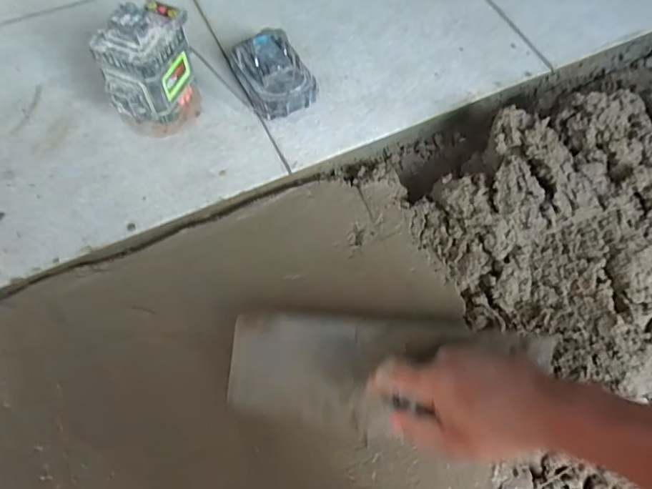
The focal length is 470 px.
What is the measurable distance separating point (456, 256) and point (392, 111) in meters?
0.22

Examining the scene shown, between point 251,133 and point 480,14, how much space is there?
0.40 m

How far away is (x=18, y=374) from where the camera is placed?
45.8cm

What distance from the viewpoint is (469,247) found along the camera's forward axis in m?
0.51

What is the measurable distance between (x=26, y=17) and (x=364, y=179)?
1.757 ft

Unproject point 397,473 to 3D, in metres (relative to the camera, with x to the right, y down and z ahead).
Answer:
(0.065, 0.209, 0.426)

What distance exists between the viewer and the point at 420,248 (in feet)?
1.73

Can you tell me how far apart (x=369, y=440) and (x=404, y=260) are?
0.19 m

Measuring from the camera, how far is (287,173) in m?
0.57

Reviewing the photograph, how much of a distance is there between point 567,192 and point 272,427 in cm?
39.2

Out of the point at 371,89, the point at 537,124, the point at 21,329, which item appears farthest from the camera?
the point at 371,89

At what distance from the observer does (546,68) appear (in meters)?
0.66

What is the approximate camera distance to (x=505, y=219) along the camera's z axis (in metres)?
0.51

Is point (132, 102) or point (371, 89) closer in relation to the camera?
point (132, 102)

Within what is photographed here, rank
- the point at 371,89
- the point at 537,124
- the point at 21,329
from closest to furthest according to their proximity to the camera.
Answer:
the point at 21,329 → the point at 537,124 → the point at 371,89

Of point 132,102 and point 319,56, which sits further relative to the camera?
point 319,56

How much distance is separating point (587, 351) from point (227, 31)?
612 mm

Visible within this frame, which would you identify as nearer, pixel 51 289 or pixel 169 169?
pixel 51 289

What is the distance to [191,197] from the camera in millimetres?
546

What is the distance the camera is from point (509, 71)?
2.129ft

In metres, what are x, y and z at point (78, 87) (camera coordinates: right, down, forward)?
(-0.326, -0.207, 0.617)

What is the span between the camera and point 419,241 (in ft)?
1.74

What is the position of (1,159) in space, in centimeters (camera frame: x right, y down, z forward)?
(-39.1, -10.3, 56.3)
